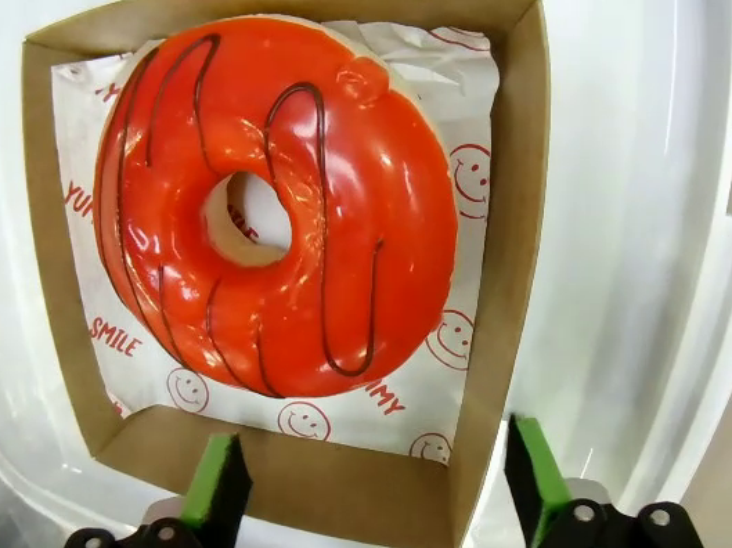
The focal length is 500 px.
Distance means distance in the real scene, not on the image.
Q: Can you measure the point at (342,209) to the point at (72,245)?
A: 9.7 cm.
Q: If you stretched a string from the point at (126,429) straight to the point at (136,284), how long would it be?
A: 8.0 cm.
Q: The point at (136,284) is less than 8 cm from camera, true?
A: No.
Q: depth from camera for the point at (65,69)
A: 11.5 cm.
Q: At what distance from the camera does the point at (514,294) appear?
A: 10.3 cm.
